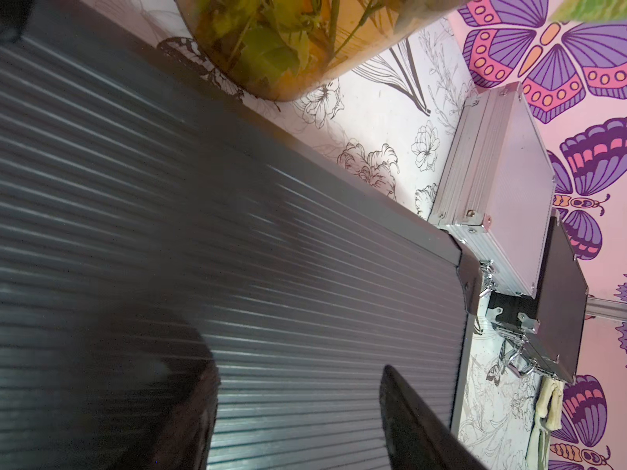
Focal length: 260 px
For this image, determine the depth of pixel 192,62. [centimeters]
17.7 centimeters
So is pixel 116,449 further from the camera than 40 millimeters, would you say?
yep
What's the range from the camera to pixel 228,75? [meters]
0.190 meters
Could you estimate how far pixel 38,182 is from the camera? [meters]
0.068 meters
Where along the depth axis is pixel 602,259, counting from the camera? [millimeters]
612 millimeters
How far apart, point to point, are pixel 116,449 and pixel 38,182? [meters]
0.078 meters
